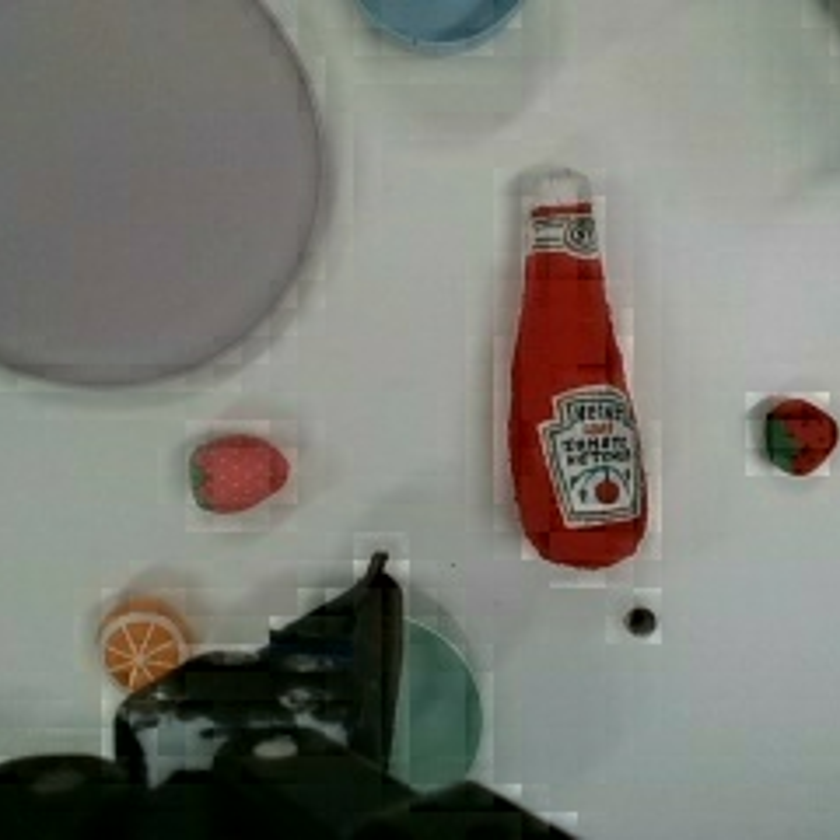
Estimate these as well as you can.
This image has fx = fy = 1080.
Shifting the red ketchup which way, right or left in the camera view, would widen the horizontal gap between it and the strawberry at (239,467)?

Right.

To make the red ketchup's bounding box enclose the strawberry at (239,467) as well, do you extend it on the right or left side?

Left.

